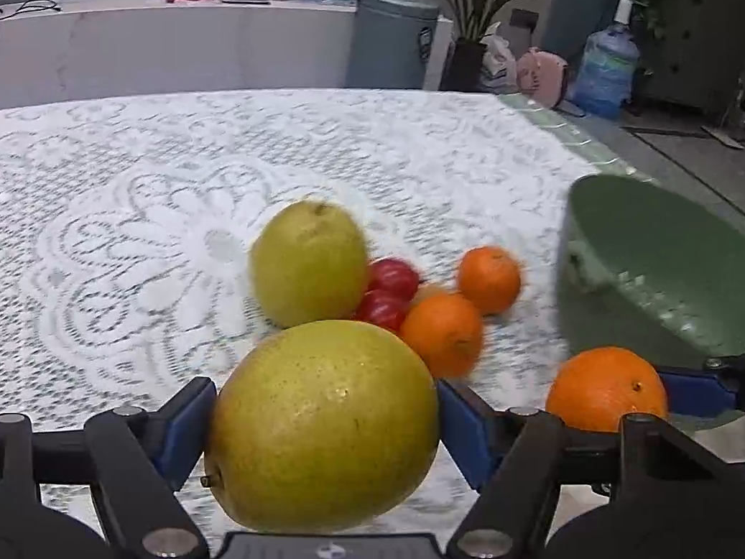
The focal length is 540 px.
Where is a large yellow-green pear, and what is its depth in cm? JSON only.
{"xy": [322, 426], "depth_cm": 11.8}
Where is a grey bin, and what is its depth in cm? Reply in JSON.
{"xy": [391, 39], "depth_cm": 148.4}
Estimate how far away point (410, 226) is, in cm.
39.5
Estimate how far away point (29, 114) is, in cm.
47.1
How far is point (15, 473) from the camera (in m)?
0.069
